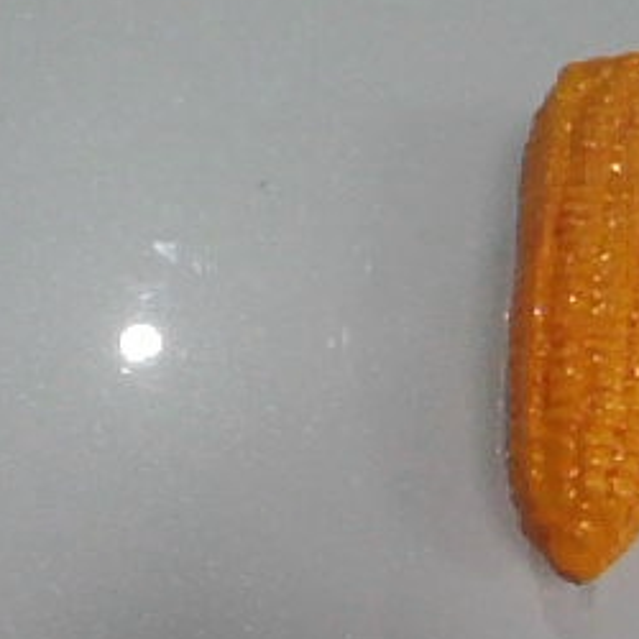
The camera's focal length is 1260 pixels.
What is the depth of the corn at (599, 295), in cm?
31.3
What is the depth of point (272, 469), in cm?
32.0
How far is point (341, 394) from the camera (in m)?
0.327
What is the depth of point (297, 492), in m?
0.317
